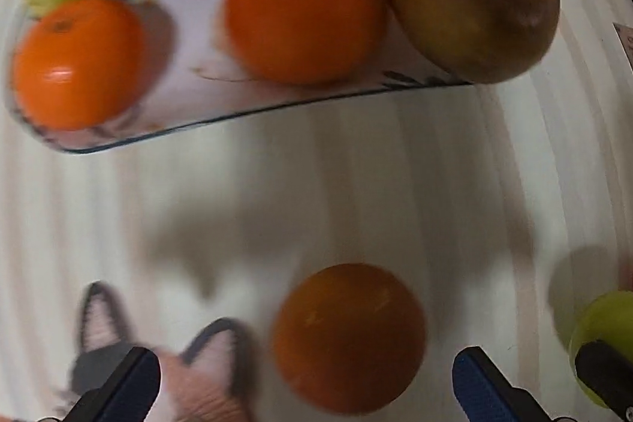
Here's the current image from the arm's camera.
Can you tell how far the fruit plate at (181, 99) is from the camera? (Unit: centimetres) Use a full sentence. The fruit plate at (181, 99) appears at a camera distance of 14.8 centimetres.
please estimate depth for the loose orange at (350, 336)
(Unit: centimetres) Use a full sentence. The loose orange at (350, 336) is at a depth of 10.9 centimetres.
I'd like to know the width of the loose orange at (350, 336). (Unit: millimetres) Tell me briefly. Width-wise, the loose orange at (350, 336) comes in at 51 millimetres.
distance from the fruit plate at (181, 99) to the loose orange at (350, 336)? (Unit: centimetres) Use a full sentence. The estimated distance from the loose orange at (350, 336) to the fruit plate at (181, 99) is 12.1 centimetres.
